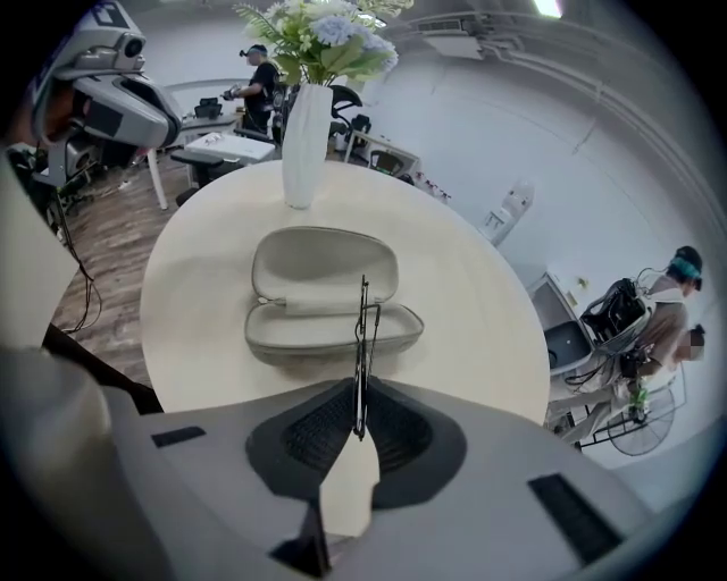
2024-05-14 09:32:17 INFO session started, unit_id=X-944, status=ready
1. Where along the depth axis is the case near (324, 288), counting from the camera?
7.6 inches
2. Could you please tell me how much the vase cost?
I'm sorry, but the photo doesn't show what the vase cost, so I can't tell.
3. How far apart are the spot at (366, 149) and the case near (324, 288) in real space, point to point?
185.0 inches
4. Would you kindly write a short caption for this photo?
A gripper reaches over a round table holding an open case and a vase of flowers, with people working in the background.
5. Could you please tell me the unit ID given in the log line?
The unit ID in the log line is X-944.
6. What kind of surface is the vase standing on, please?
A pale, round tabletop
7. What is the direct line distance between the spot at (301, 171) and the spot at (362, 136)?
128.0 inches
